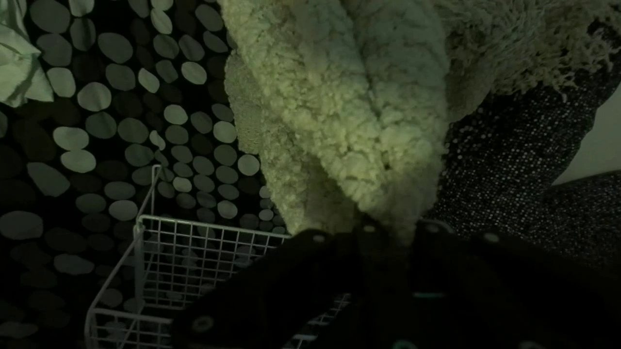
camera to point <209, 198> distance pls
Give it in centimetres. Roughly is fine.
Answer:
77
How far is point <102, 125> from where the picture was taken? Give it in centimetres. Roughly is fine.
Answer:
67
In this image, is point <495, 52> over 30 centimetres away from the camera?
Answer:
Yep.
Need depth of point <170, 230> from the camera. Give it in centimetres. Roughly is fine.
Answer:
80
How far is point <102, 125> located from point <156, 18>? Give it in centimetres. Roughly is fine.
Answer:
24
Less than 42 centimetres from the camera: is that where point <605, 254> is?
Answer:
Nope.
